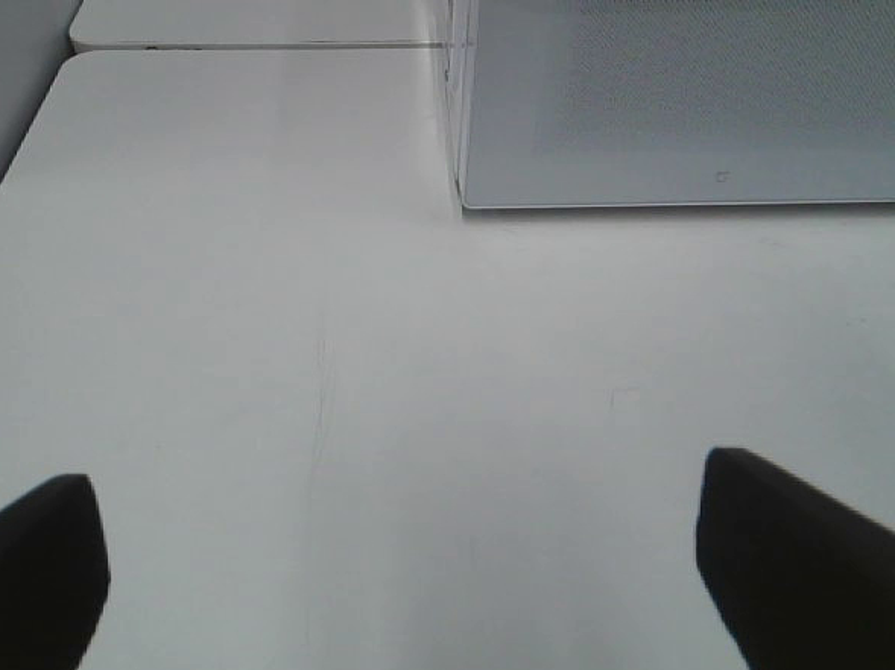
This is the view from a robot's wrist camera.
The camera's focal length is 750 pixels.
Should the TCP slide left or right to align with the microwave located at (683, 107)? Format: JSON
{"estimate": "right"}

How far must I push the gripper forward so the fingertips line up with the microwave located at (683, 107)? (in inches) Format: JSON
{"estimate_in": 15.3}

